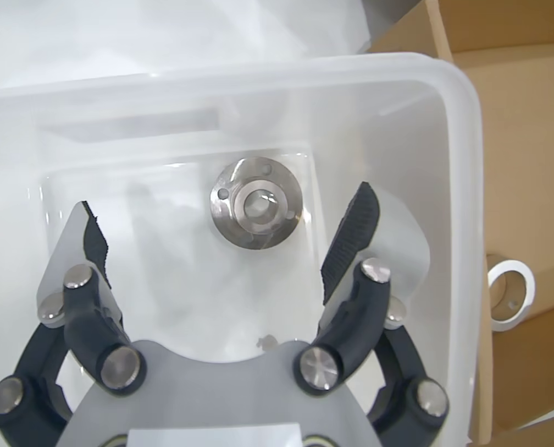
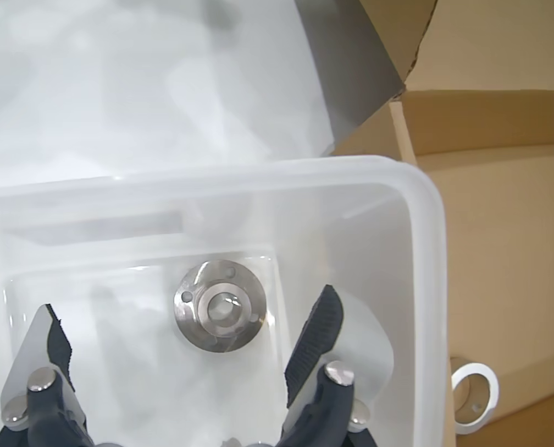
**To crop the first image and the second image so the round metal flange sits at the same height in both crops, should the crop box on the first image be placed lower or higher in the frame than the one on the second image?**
higher

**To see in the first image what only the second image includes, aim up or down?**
up

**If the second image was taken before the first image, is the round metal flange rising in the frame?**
yes

